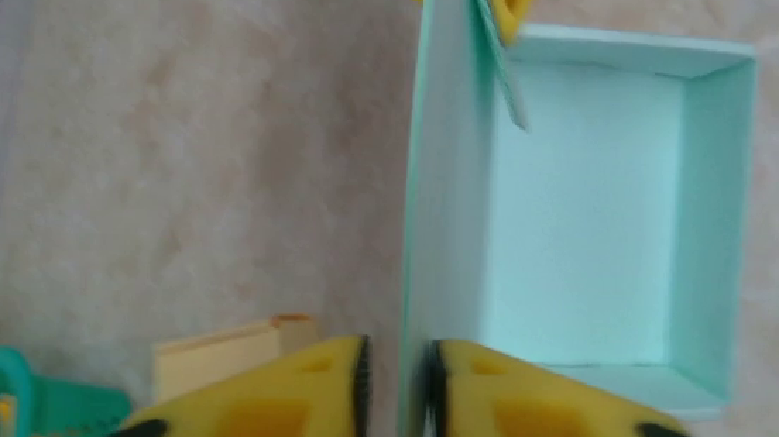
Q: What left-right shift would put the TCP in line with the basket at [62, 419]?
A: 21.2 cm to the left
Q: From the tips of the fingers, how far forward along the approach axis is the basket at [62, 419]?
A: 16.8 cm
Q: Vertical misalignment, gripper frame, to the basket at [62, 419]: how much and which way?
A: 22.3 cm down
